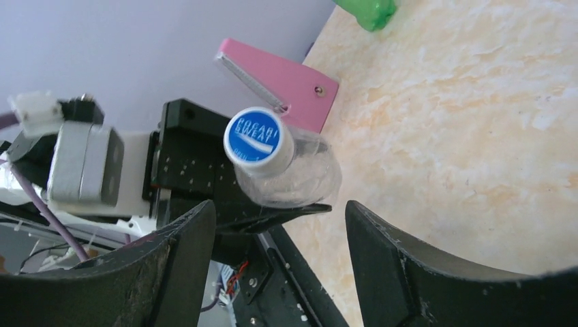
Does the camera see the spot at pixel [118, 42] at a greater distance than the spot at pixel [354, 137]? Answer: yes
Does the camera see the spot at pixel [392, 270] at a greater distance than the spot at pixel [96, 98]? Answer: no
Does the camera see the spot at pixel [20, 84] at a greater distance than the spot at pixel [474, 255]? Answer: yes
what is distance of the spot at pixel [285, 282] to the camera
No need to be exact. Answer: 40 cm
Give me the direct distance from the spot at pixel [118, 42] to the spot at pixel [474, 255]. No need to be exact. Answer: 72 cm
